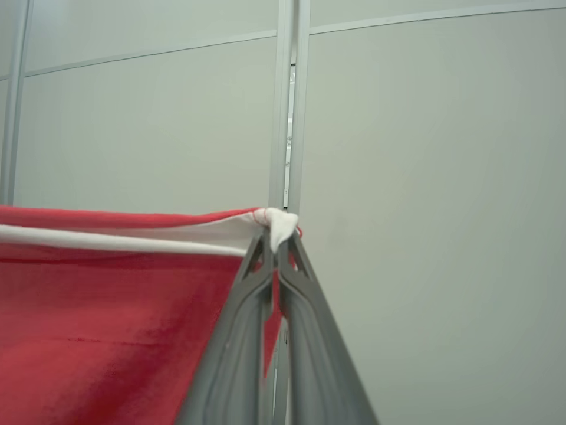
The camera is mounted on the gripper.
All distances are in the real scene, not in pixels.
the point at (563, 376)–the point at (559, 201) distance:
349 millimetres
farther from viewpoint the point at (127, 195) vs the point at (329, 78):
The point at (127, 195)
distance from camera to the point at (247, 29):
685 millimetres
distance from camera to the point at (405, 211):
634 millimetres
